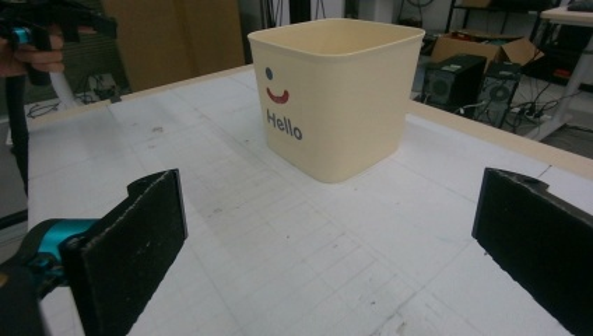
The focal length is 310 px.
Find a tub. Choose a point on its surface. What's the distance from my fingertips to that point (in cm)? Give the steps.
Where the fingertips would meet: at (320, 185), depth ≈ 11.2 cm
Tub: at (339, 90), depth ≈ 28.1 cm
Forward = object depth - fingertip depth = 28.1 - 11.2 = 16.9 cm
Right of the fingertips ≈ 3.1 cm
Down from the fingertips ≈ -7.8 cm
Distance = √(forward² + right² + down²) = √(16.9² + 3.1² + (-7.8)²) = 18.9 cm
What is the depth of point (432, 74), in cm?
159.1
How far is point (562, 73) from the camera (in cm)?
200.5
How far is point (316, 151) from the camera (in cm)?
33.1
